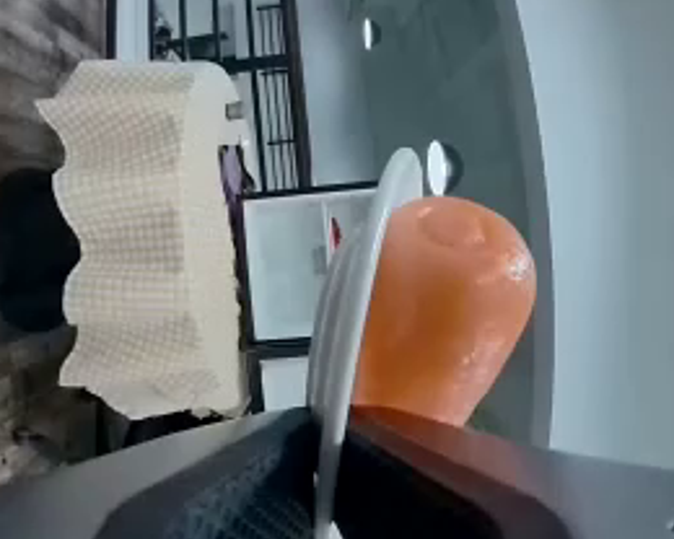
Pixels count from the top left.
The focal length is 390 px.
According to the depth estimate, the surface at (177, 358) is 74.4 cm from the camera.
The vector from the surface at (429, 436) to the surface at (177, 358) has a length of 74.7 cm.
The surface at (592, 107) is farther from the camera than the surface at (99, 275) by 107.1 cm.
